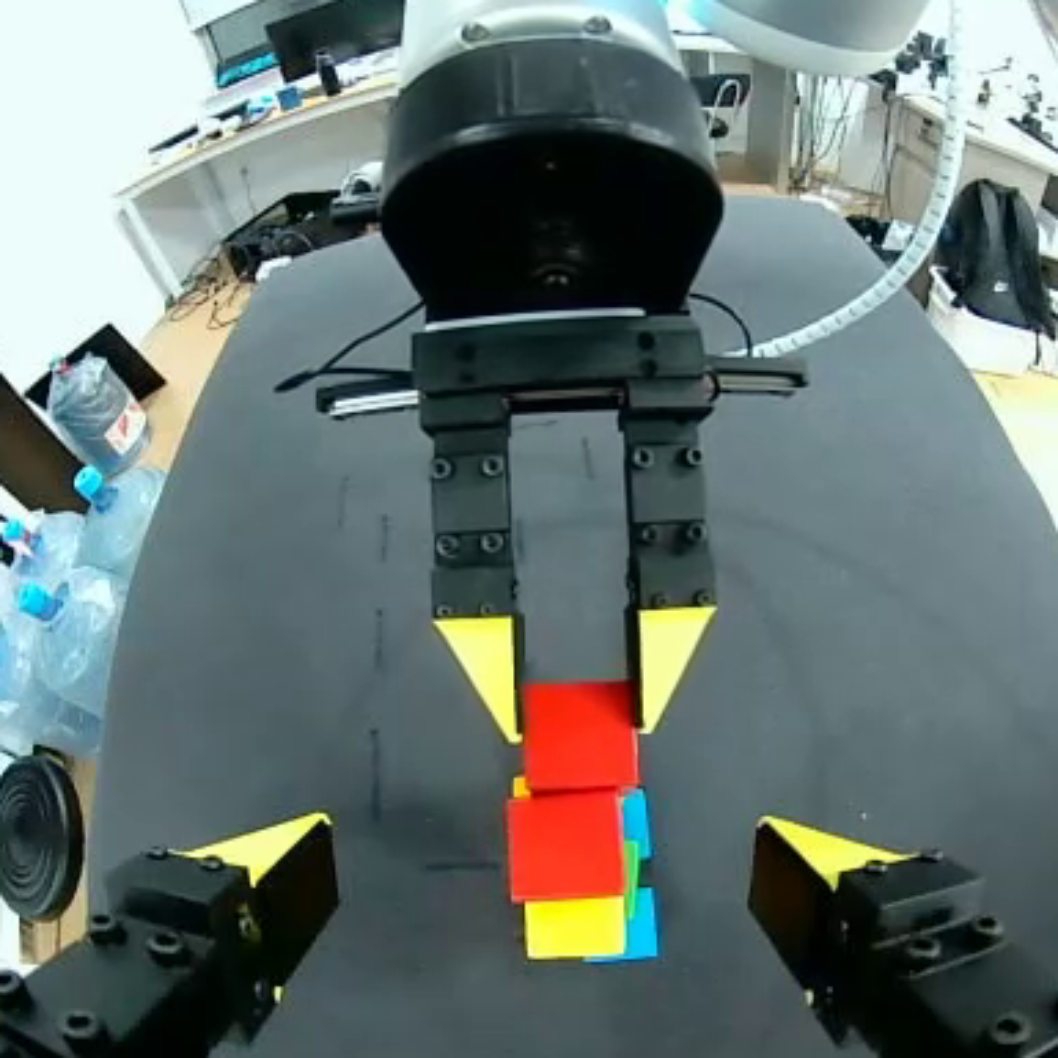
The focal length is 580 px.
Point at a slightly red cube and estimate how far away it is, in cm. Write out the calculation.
Position in the image: (578, 726)
Edges: (526, 739), (636, 733)
Apparent size = √((636 − 526)² + (739 − 733)²) = 110 px
True size ≈ 3.1 cm
Depth = focal length × true size ÷ apparent size = 580 × 3.1 ÷ 110 = 16.3 cm
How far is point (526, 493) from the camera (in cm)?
34.8
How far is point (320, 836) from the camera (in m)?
0.102
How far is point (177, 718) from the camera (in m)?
0.308
